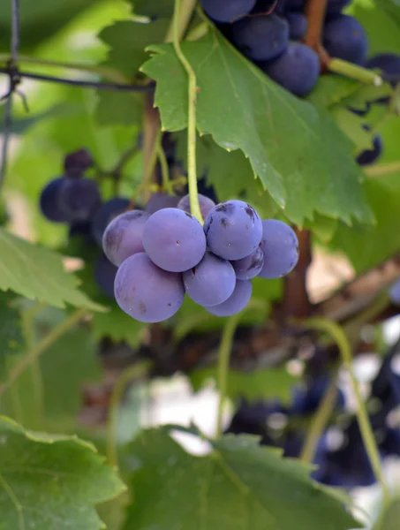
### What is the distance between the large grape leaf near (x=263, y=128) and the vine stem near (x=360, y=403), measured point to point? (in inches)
4.5 in.

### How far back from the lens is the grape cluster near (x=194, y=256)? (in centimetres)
21.4 cm.

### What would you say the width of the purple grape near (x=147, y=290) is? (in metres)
0.017 m.

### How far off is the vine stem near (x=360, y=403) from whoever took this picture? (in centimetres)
32.6 cm.

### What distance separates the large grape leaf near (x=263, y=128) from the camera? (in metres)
0.267 m.

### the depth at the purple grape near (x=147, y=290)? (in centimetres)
21.8 cm.

